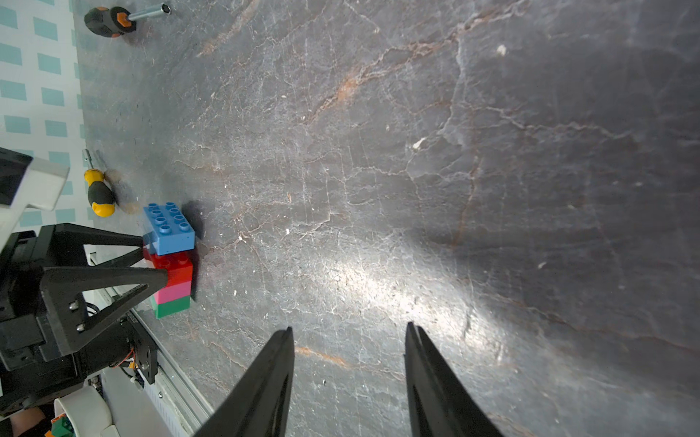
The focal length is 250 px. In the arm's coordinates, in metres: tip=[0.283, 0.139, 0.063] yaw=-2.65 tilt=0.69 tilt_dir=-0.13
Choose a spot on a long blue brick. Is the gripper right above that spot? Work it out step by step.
Long blue brick: at (168, 237)
Going straight down, the gripper lands at: (400, 299)
Gap right in the image: about -0.236 m
Gap up in the image: about 0.012 m
Image right, in the arm's axes = (cos(yaw), sin(yaw)) = (cos(-2.65), sin(-2.65)) = (-0.882, -0.472)
Image up, in the arm's axes = (-sin(yaw), cos(yaw)) = (0.472, -0.882)
Move = gap right * image right + gap up * image up = -0.236 * (-0.882, -0.472) + 0.012 * (0.472, -0.882) = (0.214, 0.101) m
New position = tip + move = (0.283, 0.139) + (0.214, 0.101) = (0.497, 0.240) m
Distance to move = sqrt(0.214^2 + 0.101^2) = 0.237 m
Lined up (within 0.02 m)? 0.237 >= 0.02, so no
